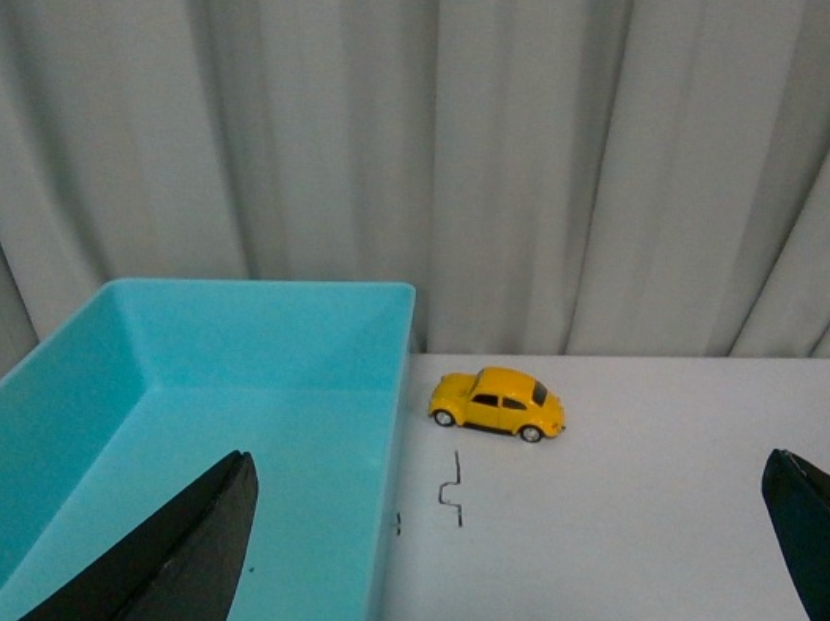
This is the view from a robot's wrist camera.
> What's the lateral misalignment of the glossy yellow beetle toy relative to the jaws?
I'd say 35 millimetres to the right.
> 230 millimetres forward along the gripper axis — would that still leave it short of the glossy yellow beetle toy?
yes
